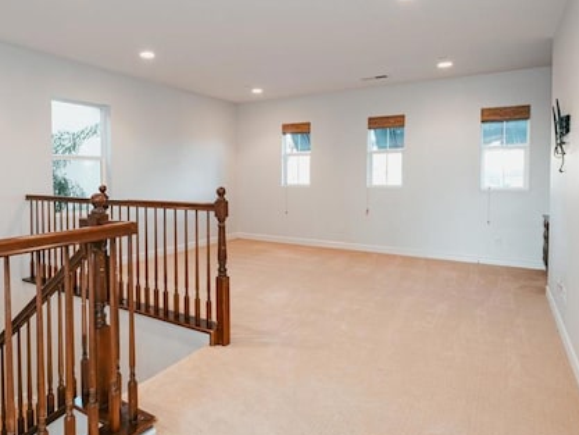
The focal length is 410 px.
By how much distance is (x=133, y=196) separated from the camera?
5530 millimetres

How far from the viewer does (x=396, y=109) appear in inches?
253

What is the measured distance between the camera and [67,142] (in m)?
4.70

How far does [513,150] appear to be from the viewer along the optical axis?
19.2 ft

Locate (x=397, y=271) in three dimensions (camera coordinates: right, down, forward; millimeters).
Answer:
(1320, 664, 5464)

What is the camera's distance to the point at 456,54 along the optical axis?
4.91 meters

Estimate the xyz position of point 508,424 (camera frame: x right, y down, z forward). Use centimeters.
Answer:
(109, 104, 232)

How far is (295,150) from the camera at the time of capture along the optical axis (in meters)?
7.31

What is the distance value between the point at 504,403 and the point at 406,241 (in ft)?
13.5

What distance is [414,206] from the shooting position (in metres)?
6.43

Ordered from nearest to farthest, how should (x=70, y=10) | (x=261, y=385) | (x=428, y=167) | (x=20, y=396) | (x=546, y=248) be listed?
1. (x=20, y=396)
2. (x=261, y=385)
3. (x=70, y=10)
4. (x=546, y=248)
5. (x=428, y=167)

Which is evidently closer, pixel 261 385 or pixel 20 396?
pixel 20 396

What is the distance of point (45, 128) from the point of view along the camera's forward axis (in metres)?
4.31

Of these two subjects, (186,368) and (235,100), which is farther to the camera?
(235,100)

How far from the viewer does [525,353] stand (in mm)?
3194

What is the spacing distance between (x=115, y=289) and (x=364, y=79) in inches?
203

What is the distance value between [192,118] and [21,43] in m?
2.94

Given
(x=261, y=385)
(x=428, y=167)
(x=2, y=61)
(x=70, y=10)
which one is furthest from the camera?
(x=428, y=167)

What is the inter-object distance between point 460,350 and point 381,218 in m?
3.60

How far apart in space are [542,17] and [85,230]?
4.19 meters

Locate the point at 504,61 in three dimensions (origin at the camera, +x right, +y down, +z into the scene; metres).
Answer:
(2.55, -1.89, 5.27)

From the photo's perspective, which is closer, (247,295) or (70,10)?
(70,10)

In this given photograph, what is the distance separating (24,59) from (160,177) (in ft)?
7.92
